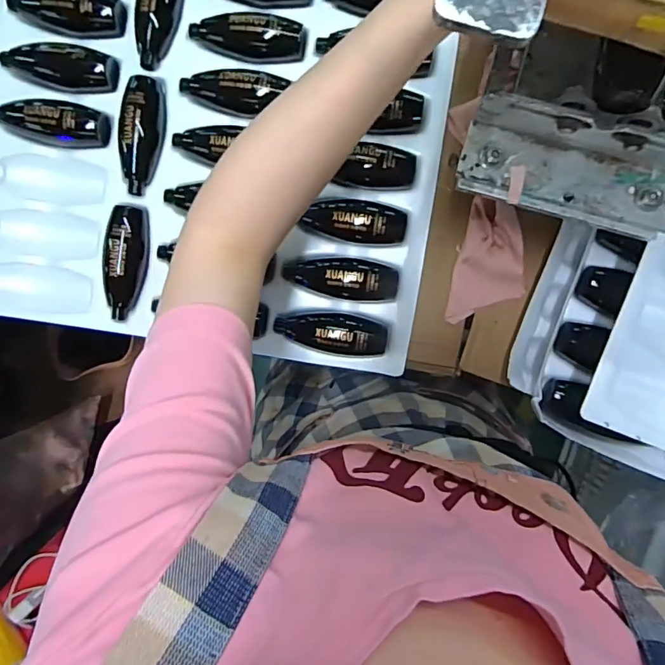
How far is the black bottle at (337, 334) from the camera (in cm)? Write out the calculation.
Endpoints: (273, 324), (387, 342)
Physical span ≈ 10.6 cm
Span in the image = √((387 - 273)² + (342 - 324)²) = 115 px
Focal length ≈ 490 px
Depth = focal length · physical span / span in the image = 490 · 10.6 / 115 = 45.2 cm
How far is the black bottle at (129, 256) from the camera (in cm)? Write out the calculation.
Endpoints: (129, 205), (120, 321)
Physical span ≈ 10.7 cm
Span in the image = √((129 - 120)² + (321 - 205)²) = 116 px
Depth = focal length · physical span / span in the image = 490 · 10.7 / 116 = 45.2 cm
